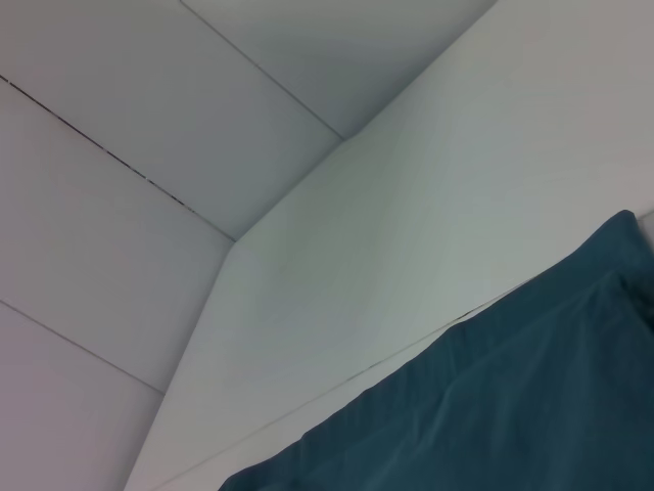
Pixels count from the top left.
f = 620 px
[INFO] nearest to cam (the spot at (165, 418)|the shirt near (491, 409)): the shirt near (491, 409)
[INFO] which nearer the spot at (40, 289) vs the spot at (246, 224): the spot at (40, 289)
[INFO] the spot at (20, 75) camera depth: 45.6 inches
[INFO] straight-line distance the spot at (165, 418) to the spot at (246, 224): 18.0 inches
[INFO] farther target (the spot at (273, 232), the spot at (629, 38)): the spot at (273, 232)
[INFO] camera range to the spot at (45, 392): 38.2 inches
